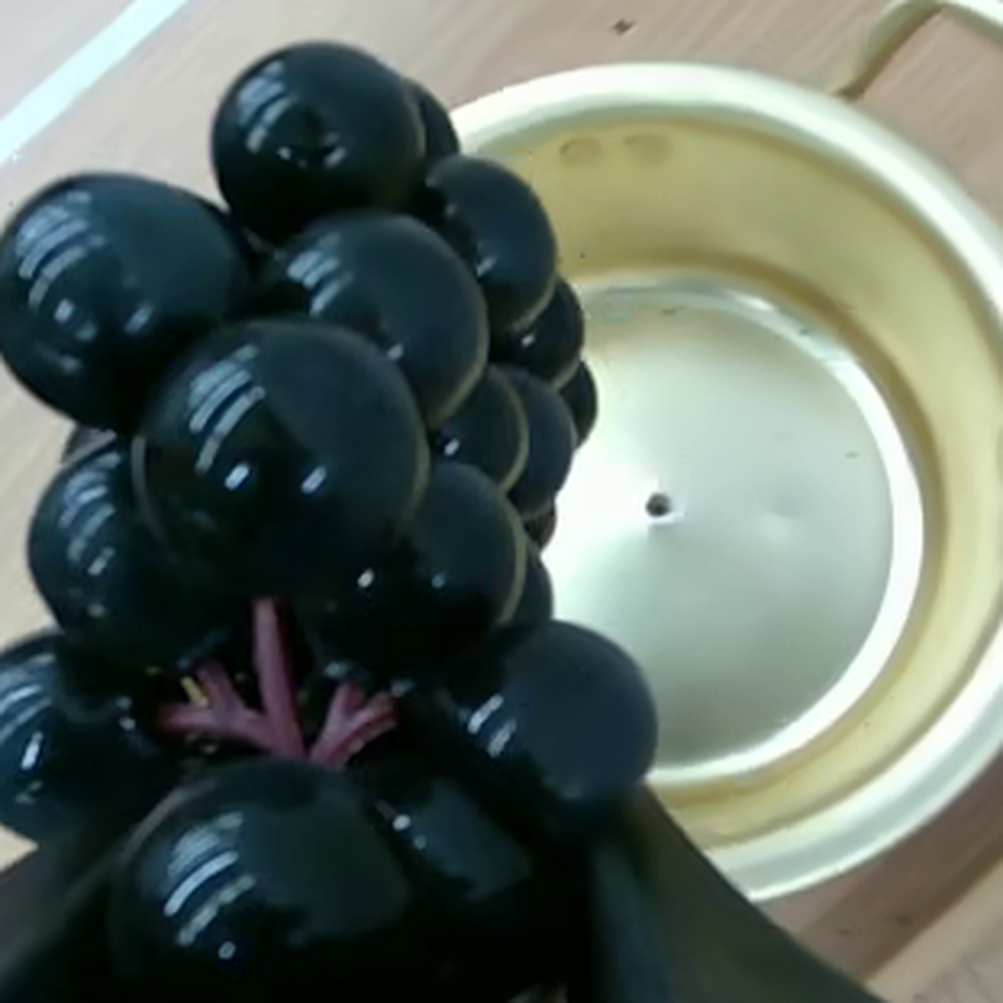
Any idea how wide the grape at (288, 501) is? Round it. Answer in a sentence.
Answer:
Measured across, the grape at (288, 501) comes to 2 centimetres.
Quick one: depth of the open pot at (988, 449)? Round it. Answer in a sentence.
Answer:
The distance from the camera to the open pot at (988, 449) is 23 centimetres.
